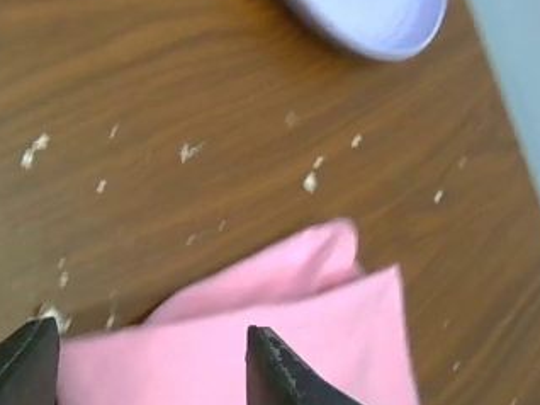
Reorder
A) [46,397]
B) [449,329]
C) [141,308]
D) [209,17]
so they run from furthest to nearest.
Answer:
[449,329]
[209,17]
[141,308]
[46,397]

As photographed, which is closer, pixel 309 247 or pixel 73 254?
pixel 73 254

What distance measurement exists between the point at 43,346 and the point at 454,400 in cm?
39.5

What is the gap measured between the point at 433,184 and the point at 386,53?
0.360 feet

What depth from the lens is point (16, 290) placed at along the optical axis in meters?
0.26

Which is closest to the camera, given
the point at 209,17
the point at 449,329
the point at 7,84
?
the point at 7,84

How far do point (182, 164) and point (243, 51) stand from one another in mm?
86

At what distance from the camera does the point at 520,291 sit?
55.4 cm

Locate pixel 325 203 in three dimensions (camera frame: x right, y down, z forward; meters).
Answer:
(0.032, 0.001, 0.408)

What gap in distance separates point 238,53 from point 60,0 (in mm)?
111

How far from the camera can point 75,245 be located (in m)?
0.29

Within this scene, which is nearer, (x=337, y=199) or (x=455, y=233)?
(x=337, y=199)

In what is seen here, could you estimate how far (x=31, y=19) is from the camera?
0.29m

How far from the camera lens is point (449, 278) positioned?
0.49 meters

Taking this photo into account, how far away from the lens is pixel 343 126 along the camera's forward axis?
0.43m

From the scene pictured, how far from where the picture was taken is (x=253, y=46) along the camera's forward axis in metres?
0.39

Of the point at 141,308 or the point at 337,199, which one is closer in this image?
the point at 141,308

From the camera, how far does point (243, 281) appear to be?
0.34 m

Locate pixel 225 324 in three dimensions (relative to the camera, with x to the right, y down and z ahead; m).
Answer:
(-0.022, 0.058, 0.316)

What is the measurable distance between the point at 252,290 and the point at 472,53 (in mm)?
334

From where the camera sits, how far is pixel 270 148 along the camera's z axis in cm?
38.5

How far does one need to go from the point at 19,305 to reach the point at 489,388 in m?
0.36

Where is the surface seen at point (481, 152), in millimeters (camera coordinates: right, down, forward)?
(166, -39, 552)
